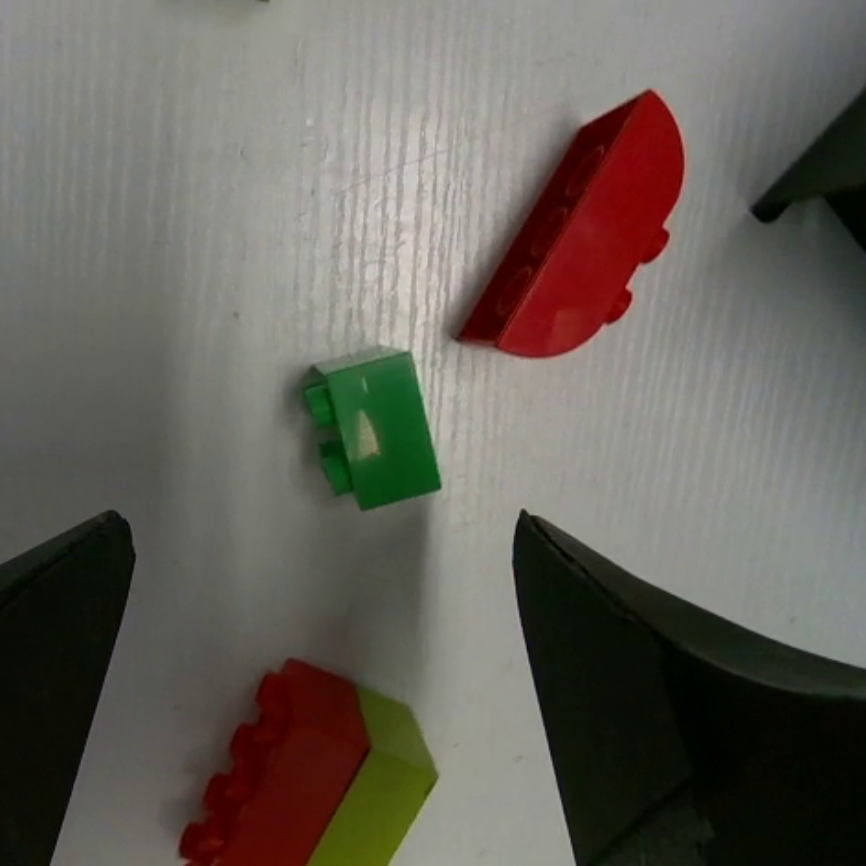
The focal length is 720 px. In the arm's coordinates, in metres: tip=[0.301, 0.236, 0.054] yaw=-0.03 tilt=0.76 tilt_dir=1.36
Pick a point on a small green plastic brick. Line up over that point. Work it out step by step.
Small green plastic brick: at (364, 399)
Spot straight below the gripper: (301, 492)
Error right in the picture ≈ 0.010 m
Error up in the picture ≈ 0.026 m
Picture right, in the arm's axes = (cos(yaw), sin(yaw)) = (cos(-0.03), sin(-0.03)) = (1.000, -0.030)
Picture up, in the arm's axes = (-sin(yaw), cos(yaw)) = (0.030, 1.000)
Move = error right × picture right + error up × picture up = 0.010 × (1.000, -0.030) + 0.026 × (0.030, 1.000) = (0.011, 0.026) m
Goal = tip + move = (0.301, 0.236) + (0.011, 0.026) = (0.312, 0.262) m
Distance to move = √(0.011² + 0.026²) = 0.028 m
Already lined up (within 0.02 m)? 0.028 ≥ 0.02, so no
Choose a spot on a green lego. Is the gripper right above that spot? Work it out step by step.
Green lego: at (389, 789)
Spot straight below the gripper: (301, 492)
Error right in the picture ≈ 0.018 m
Error up in the picture ≈ -0.067 m
Picture right, in the arm's axes = (cos(yaw), sin(yaw)) = (cos(-0.03), sin(-0.03)) = (1.000, -0.030)
Picture up, in the arm's axes = (-sin(yaw), cos(yaw)) = (0.030, 1.000)
Move = error right × picture right + error up × picture up = 0.018 × (1.000, -0.030) + (-0.067) × (0.030, 1.000) = (0.016, -0.068) m
Goal = tip + move = (0.301, 0.236) + (0.016, -0.068) = (0.317, 0.168) m
Distance to move = √(0.016² + (-0.068)²) = 0.070 m
Lined up (within 0.02 m)? 0.070 ≥ 0.02, so no
